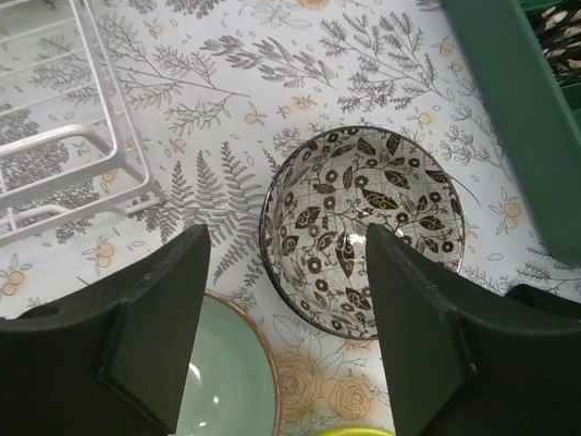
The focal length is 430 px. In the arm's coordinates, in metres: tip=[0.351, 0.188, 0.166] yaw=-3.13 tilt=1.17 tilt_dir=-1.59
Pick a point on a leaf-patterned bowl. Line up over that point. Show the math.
Leaf-patterned bowl: at (354, 177)
Going straight down, the gripper lands at: (281, 261)
Error right in the picture ≈ 0.048 m
Error up in the picture ≈ 0.057 m
Picture right, in the arm's axes = (cos(yaw), sin(yaw)) = (cos(-3.13), sin(-3.13)) = (-1.000, -0.012)
Picture up, in the arm's axes = (-sin(yaw), cos(yaw)) = (0.012, -1.000)
Move = error right × picture right + error up × picture up = 0.048 × (-1.000, -0.012) + 0.057 × (0.012, -1.000) = (-0.047, -0.058) m
New position = tip + move = (0.351, 0.188) + (-0.047, -0.058) = (0.304, 0.130) m
Distance to move = √((-0.047)² + (-0.058)²) = 0.075 m
Lined up before the move (within 0.02 m)? 0.075 ≥ 0.02, so no
